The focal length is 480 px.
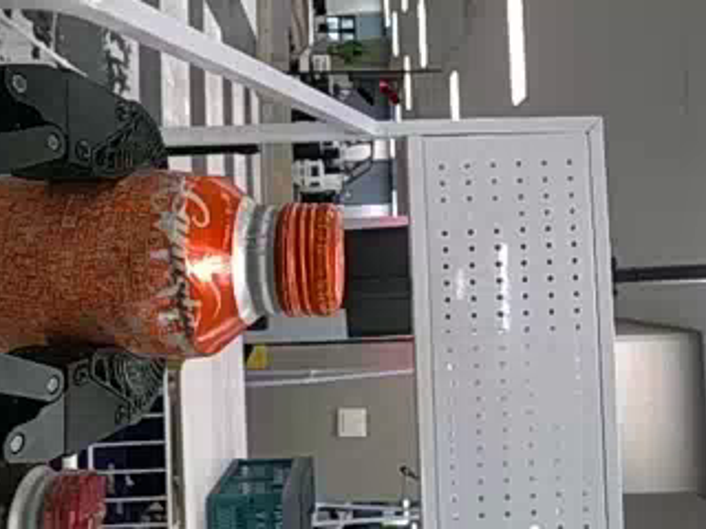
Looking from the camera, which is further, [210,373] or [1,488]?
[210,373]

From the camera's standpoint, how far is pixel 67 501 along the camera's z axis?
26.1 cm

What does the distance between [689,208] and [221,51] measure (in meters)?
2.47

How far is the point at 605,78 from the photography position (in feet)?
9.26

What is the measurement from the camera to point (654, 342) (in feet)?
6.88

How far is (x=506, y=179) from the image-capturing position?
46.5cm

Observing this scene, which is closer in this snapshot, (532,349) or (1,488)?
(1,488)

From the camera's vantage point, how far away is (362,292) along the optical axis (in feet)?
4.52

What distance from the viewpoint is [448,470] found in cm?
47.2

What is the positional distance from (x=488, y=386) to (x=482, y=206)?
177 millimetres

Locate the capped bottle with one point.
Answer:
(111,265)

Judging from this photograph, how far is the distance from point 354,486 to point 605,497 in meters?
1.78

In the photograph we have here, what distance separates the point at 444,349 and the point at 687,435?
86.90 inches

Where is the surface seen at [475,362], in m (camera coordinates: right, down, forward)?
(0.119, 0.096, 0.470)

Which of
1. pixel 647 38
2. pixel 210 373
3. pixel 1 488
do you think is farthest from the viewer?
pixel 647 38

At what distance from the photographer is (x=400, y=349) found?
2.12 m

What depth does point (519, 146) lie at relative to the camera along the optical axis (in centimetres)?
46.7

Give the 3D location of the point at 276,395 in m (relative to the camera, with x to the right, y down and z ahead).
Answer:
(-0.337, 0.579, 2.096)
